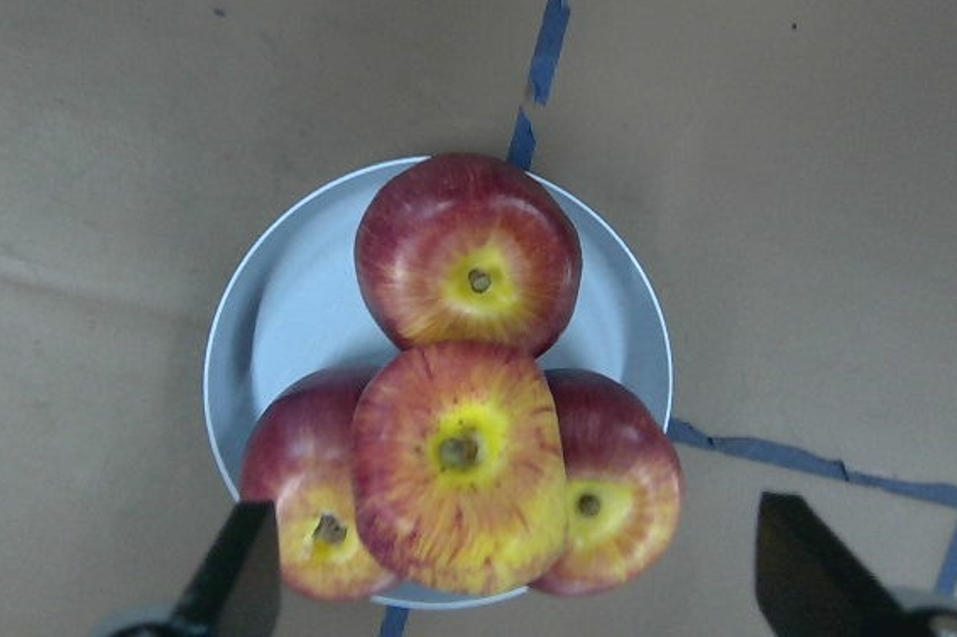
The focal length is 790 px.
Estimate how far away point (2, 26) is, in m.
0.298
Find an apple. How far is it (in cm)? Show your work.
Pixel: (469, 252)
Endpoints: (355, 247), (580, 256)
Apparent span = sqrt((580 - 355)**2 + (256 - 247)**2) = 225 px
True span ~ 7.4 cm
Distance = focal length * true span / apparent span = 790 * 7.4 / 225 = 26.0 cm
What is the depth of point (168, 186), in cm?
30.9
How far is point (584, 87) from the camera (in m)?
0.313
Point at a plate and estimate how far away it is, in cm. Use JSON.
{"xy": [291, 316], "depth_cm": 31.2}
